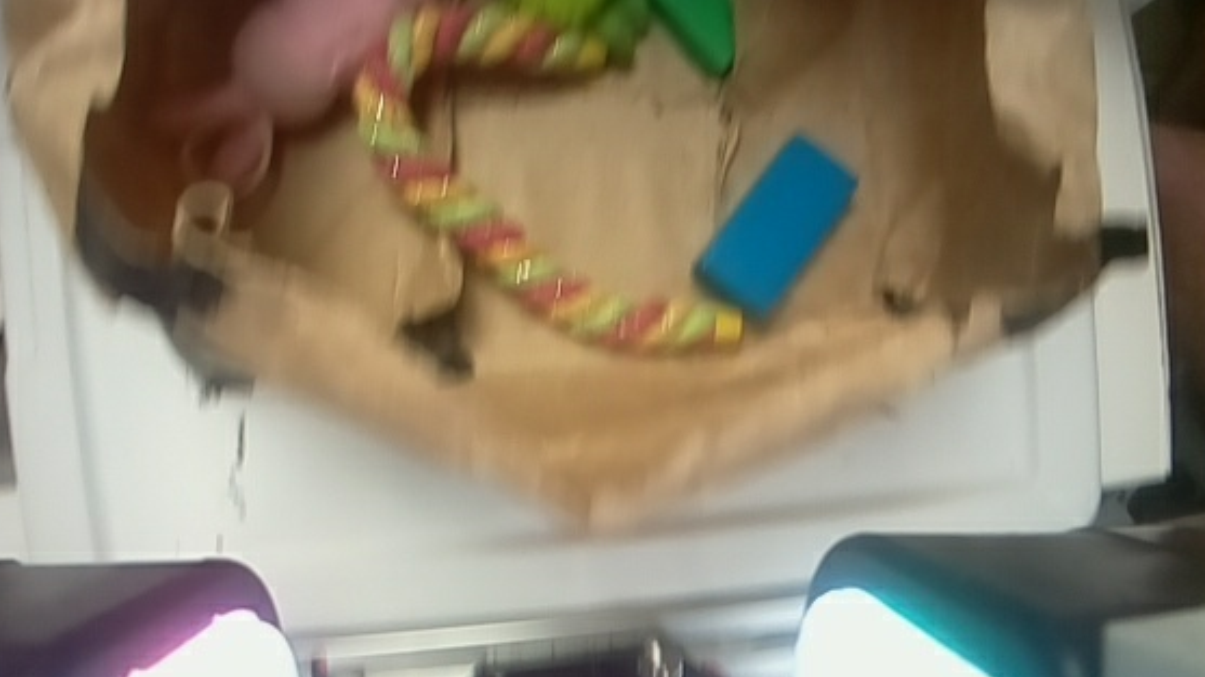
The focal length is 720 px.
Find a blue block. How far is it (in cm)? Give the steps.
Pixel: (775, 223)
Edges: (727, 297), (831, 156)
Size in pixels = √((831 − 727)² + (297 − 156)²) = 175 px
Real size ≈ 6.5 cm
Distance from the camera = focal length × real size / size in pixels = 720 × 6.5 / 175 = 26.7 cm
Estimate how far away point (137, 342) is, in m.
0.273
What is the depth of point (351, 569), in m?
0.266
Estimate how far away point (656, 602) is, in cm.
26.4
